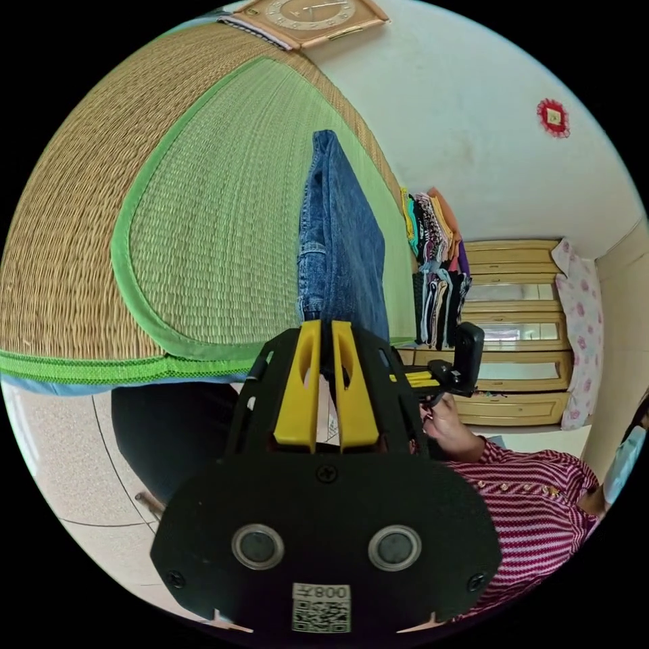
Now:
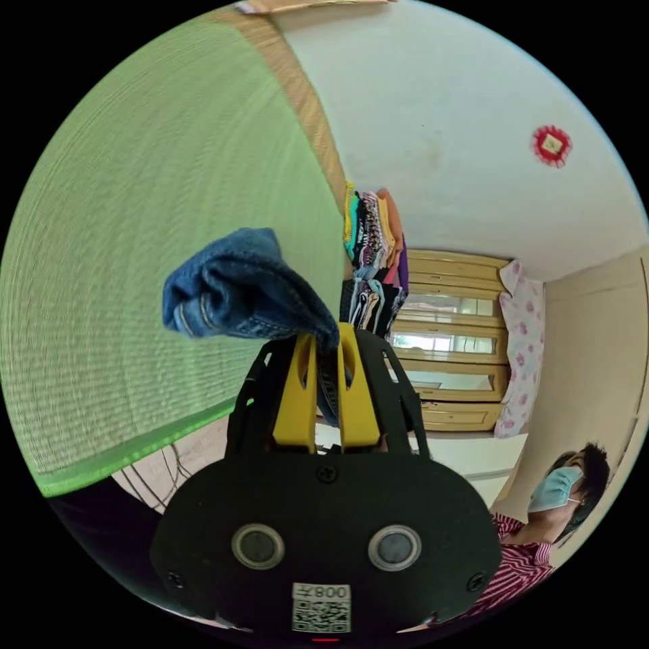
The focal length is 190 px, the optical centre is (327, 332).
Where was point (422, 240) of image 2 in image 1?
[476, 231]
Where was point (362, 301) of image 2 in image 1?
[433, 290]
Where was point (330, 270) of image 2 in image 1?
[403, 264]
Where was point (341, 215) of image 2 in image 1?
[402, 216]
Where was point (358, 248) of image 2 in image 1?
[422, 244]
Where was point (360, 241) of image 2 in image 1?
[422, 237]
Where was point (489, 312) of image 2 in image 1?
[549, 296]
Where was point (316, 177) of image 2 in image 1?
[382, 187]
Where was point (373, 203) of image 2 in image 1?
[427, 202]
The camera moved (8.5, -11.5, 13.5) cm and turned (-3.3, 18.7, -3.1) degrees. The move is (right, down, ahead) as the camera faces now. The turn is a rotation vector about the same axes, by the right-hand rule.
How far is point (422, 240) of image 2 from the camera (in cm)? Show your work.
In image 1: (476, 231)
Lens distortion: too large to triangulate
Depth by eye ≈ 143.0 cm
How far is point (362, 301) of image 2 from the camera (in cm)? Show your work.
In image 1: (433, 290)
Lens distortion: too large to triangulate
Depth by eye ≈ 90.7 cm
